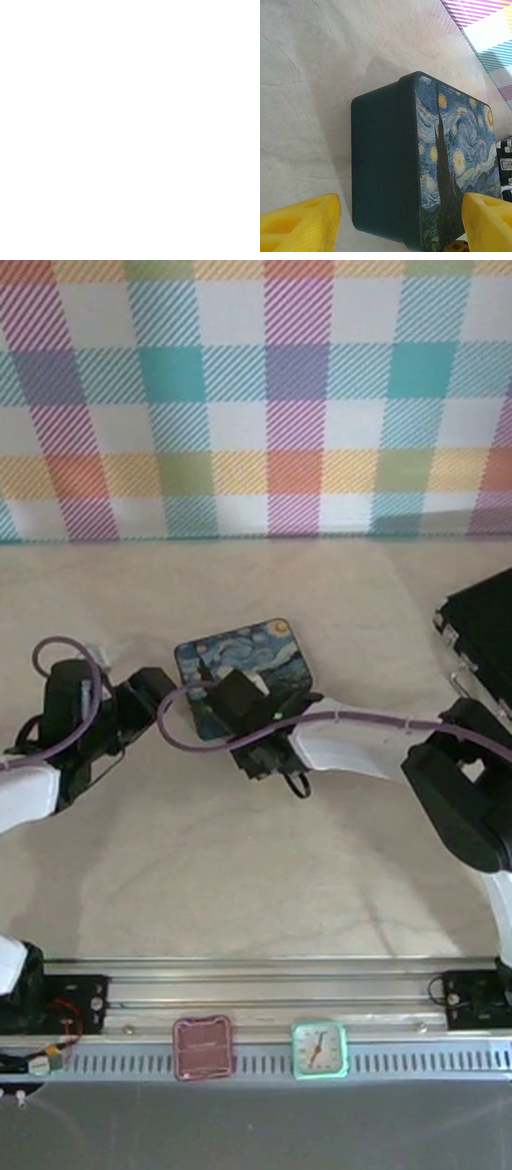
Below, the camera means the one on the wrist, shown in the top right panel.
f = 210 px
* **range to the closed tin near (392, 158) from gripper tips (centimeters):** 5.7
